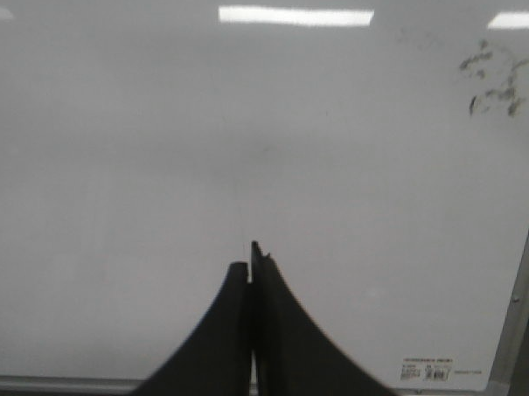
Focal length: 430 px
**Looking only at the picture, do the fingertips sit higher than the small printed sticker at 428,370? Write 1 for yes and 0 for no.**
1.

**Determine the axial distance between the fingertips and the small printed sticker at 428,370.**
8.4 inches.

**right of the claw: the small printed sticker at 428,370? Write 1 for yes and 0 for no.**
1

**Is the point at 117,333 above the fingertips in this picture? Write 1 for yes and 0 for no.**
0.

